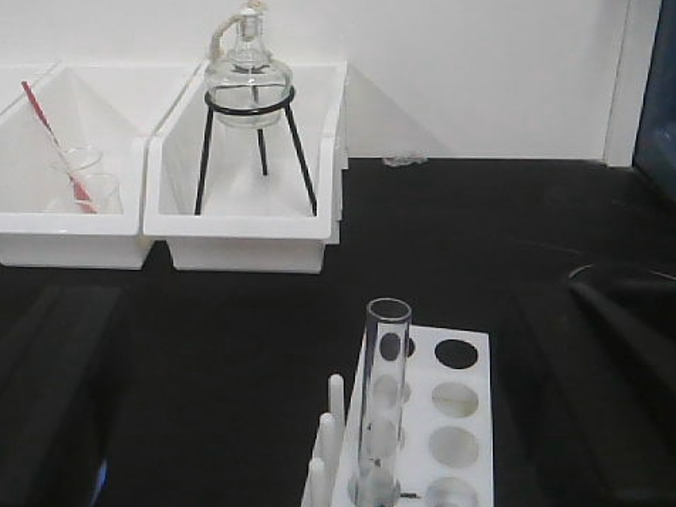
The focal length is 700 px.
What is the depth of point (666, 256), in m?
0.604
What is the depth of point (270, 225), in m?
0.557
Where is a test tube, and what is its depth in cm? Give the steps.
Location: (375, 483)
Endpoints: (360, 404), (402, 406)
Size in pixels = √((402 − 360)² + (406 − 404)²) = 42 px
Physical size ≈ 1.8 cm
Depth = focal length × physical size ÷ size in pixels = 700 × 1.8 ÷ 42 = 30.0 cm
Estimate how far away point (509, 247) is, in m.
0.623
